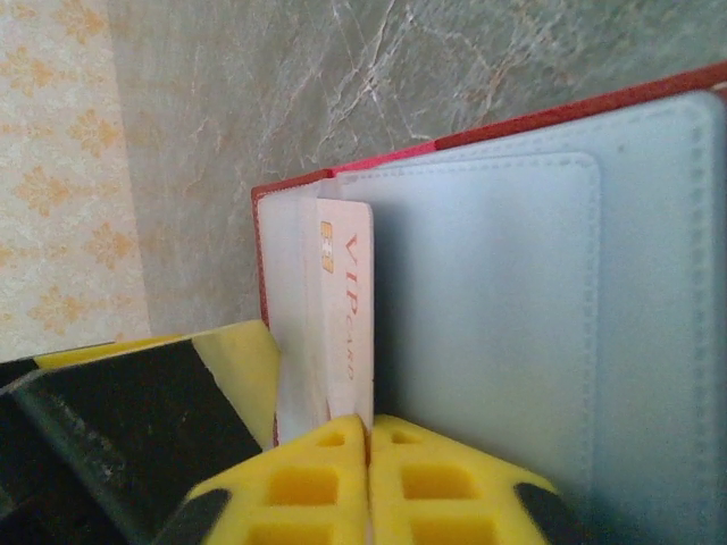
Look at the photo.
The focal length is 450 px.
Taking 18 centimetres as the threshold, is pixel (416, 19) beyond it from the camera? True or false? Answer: False
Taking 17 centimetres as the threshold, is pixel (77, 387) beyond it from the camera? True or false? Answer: False
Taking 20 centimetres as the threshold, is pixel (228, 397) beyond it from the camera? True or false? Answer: False
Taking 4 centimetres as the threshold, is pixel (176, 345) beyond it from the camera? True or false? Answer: True
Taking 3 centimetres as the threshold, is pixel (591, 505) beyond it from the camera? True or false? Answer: True
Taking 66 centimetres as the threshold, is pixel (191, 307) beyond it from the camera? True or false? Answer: False
